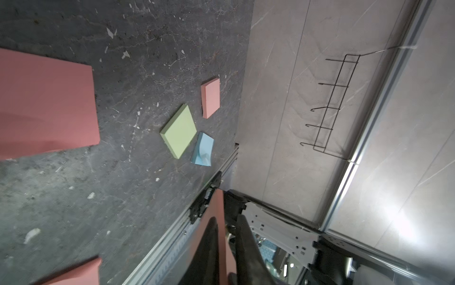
lateral and vertical fingertip move to the pink page at pixel (48, 108)	15.7 cm to the left, then 4.5 cm up
side shift to align with the thin green page at pixel (177, 133)	9.5 cm to the left
the thin green page at pixel (177, 133) z-depth	31.0 cm
remaining stroke from the gripper tips to the pink page at pixel (48, 108)	7.3 cm
